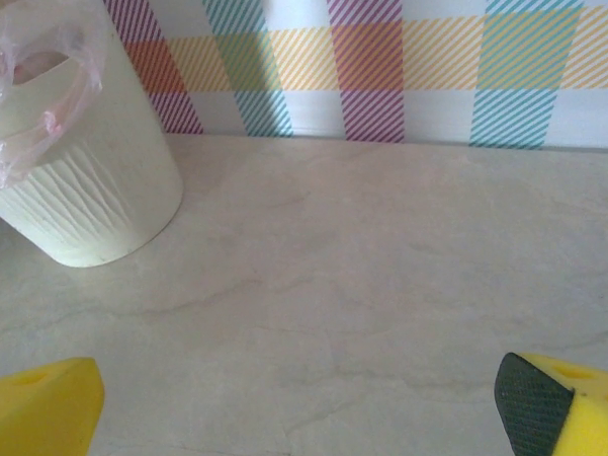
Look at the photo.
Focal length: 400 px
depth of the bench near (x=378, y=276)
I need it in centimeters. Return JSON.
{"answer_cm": 43.0}
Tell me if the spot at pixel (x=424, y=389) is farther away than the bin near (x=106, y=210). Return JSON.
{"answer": false}
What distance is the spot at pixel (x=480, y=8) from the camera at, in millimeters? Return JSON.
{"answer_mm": 427}
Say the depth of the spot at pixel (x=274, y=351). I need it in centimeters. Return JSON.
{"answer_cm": 39.5}
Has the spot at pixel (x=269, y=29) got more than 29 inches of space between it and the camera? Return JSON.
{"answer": false}
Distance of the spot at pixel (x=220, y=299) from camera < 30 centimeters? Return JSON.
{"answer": false}
